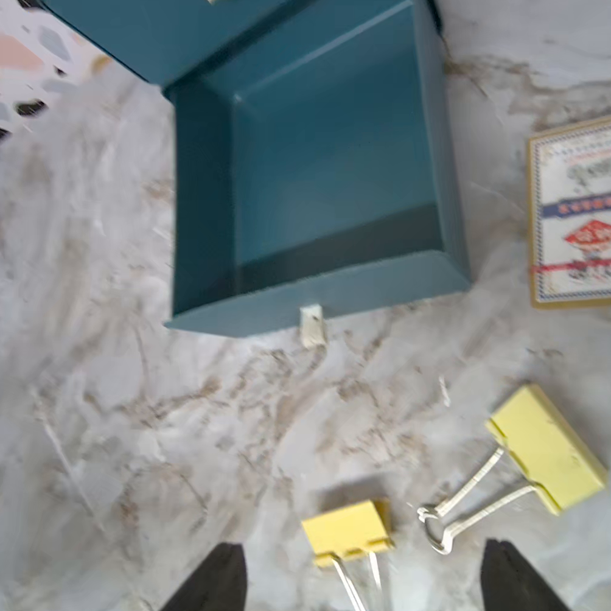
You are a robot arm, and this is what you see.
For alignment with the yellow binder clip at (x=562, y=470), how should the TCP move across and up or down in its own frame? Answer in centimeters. Move the gripper 8.9 centimetres to the right and 4.9 centimetres down.
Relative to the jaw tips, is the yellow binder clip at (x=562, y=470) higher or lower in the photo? The yellow binder clip at (x=562, y=470) is higher in the photo.
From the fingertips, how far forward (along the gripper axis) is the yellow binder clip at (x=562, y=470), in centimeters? 7.8 centimetres in the pointing direction.
